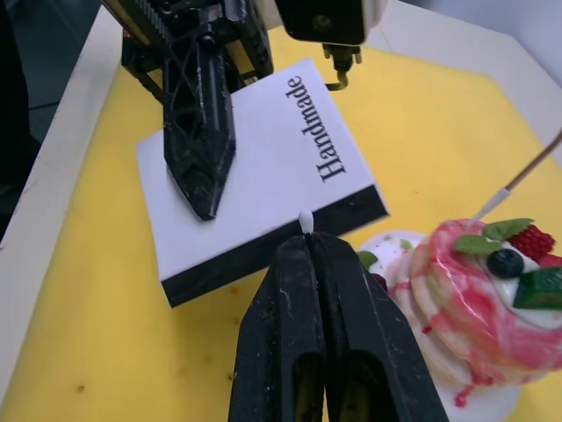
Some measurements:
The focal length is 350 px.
Tell me the distance between the cake at (482, 290) and the match at (306, 219). Measure in centimetres. Answer: 11.3 cm
depth of the cake at (482, 290) relative to the match at (306, 219), how much more
Measure in centimetres. Answer: 5.4 cm
Is the point at (359, 263) nearer the camera than the point at (209, 229), or is it the reverse? Answer: the point at (359, 263)
How far is the point at (99, 62) from where the picture was taken? Measure in centimetres. Answer: 28.9 cm
the camera and the point at (330, 260) more than 5 cm apart? Write 1 for yes and 0 for no. Answer: 1
Along the viewing direction, how far away is the point at (204, 46)? Measure in centimetres. Answer: 14.0 cm
